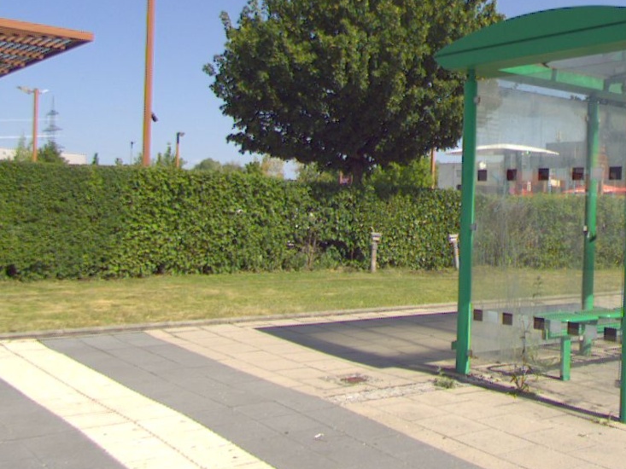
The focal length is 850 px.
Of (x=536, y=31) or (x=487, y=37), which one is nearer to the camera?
(x=536, y=31)

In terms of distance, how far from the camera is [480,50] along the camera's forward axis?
6042 millimetres

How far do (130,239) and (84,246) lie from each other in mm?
590

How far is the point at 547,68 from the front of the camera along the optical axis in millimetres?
6531

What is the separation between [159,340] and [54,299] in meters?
2.39

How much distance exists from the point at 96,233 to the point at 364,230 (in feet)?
14.0

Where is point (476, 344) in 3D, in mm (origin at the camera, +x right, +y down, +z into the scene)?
(1371, 886, 6983)

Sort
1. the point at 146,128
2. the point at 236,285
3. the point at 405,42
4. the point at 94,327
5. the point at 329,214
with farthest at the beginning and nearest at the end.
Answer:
the point at 146,128, the point at 329,214, the point at 405,42, the point at 236,285, the point at 94,327

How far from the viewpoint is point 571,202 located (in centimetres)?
1644

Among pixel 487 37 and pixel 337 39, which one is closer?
pixel 487 37

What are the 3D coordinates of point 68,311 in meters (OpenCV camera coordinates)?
(-2.31, 0.71, 8.50)

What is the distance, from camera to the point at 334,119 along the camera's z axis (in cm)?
1371

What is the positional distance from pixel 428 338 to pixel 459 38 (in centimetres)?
277

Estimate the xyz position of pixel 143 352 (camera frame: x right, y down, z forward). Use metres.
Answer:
(-1.30, 0.89, 6.82)

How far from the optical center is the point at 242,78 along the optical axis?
529 inches

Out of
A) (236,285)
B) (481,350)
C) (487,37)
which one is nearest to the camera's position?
(487,37)

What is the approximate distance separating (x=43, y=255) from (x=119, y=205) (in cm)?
111

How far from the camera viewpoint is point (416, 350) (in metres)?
7.20

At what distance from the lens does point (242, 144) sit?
1438cm

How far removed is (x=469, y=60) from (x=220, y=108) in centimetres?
919

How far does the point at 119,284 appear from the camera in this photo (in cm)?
1059

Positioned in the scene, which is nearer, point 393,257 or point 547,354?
point 547,354

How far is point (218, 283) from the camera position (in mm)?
10921
